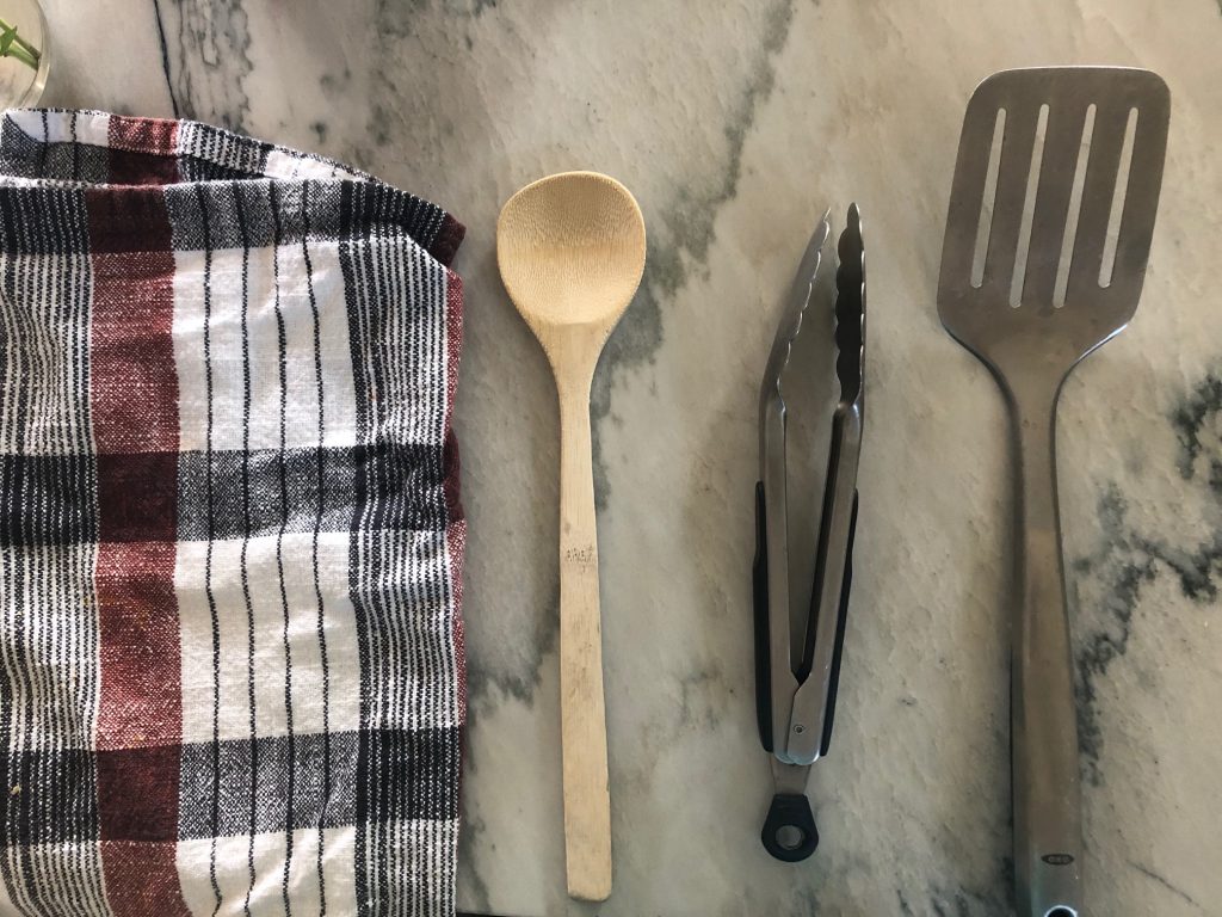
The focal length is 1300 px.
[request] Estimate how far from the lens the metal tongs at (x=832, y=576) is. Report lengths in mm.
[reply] 491 millimeters.
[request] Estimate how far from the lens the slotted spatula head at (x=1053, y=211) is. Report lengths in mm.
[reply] 512 millimeters.
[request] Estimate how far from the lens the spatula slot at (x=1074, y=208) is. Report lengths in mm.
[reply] 516 millimeters.
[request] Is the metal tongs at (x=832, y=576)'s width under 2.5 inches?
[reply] Yes.
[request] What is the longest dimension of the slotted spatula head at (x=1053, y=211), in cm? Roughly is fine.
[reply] 13 centimeters.
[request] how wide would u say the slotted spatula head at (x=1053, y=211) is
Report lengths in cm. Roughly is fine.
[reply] 8 centimeters.
